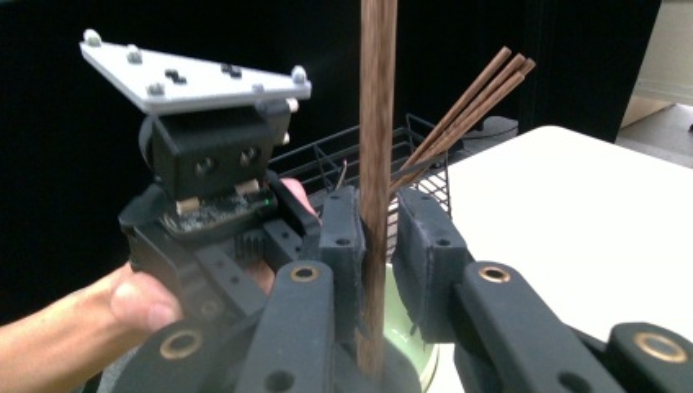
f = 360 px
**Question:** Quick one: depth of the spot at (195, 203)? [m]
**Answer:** 0.151 m

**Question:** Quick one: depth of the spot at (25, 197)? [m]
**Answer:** 0.987 m

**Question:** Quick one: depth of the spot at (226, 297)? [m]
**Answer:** 0.129 m

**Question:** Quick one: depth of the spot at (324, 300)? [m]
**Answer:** 0.062 m

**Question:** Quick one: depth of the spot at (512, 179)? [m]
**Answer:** 0.482 m

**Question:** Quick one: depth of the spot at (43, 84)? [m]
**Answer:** 0.879 m

